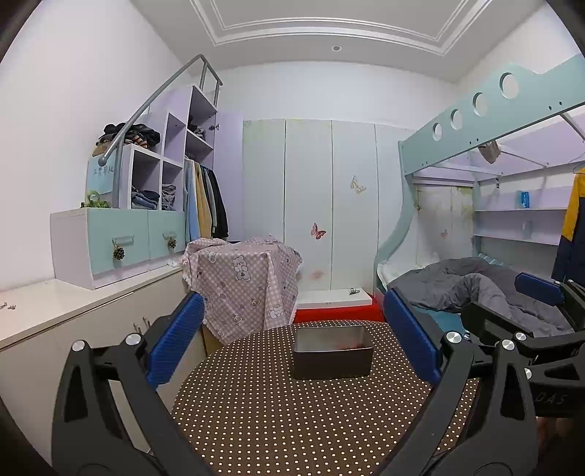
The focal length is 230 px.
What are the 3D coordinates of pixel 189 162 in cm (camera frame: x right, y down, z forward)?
(-66.3, -40.9, 130.6)

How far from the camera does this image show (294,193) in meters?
1.83

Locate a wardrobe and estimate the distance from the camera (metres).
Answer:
(329, 201), 1.820 metres

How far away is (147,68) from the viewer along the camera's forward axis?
3.603ft

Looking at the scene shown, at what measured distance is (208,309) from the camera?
1124 millimetres

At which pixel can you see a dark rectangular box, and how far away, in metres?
(332, 358), 0.337 metres

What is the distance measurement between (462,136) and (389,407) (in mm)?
1265

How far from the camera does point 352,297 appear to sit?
1592 mm

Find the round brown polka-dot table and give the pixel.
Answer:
(256,421)

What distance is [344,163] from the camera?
5.923ft

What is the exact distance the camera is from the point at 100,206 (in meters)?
0.72

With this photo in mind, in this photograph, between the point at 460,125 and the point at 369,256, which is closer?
the point at 460,125

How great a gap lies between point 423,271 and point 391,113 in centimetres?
142.5

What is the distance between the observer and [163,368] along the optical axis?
0.219 ft

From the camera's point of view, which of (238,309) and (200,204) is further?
(200,204)

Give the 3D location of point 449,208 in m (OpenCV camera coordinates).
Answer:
(1.460, -0.161, 1.761)

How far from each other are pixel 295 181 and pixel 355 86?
110.9cm

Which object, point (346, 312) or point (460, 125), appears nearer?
point (460, 125)

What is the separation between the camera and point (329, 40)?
1.48 m

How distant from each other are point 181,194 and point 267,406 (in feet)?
4.18
